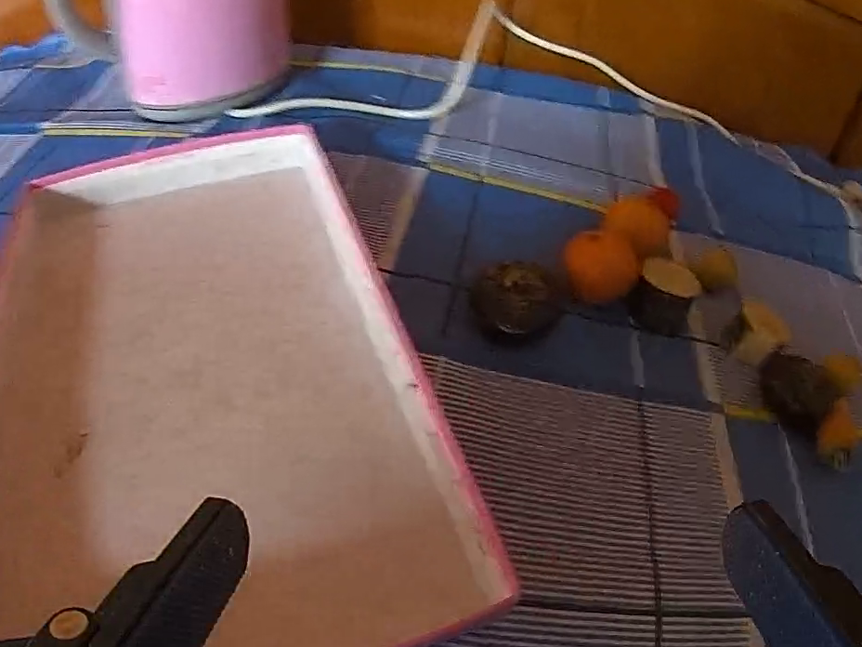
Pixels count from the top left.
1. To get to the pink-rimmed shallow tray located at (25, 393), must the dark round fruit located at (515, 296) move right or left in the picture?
left
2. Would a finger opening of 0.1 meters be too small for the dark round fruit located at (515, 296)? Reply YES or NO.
NO
